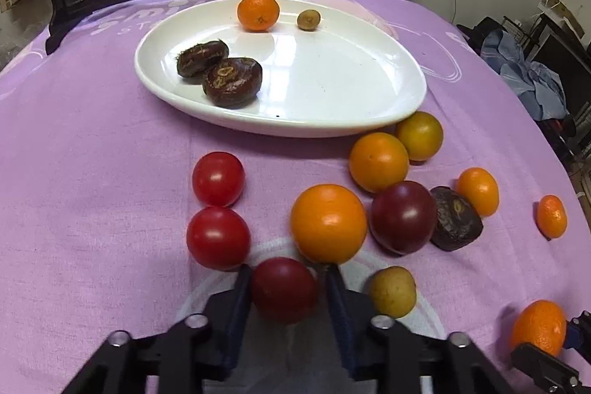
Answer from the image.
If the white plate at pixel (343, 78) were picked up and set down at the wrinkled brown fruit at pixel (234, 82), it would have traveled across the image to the left.
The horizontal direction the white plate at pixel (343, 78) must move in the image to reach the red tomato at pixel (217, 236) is left.
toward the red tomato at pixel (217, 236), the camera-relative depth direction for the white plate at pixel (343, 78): closer
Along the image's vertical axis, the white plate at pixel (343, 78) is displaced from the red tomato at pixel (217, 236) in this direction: up.
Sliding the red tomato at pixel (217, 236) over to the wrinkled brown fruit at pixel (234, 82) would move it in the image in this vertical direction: up.
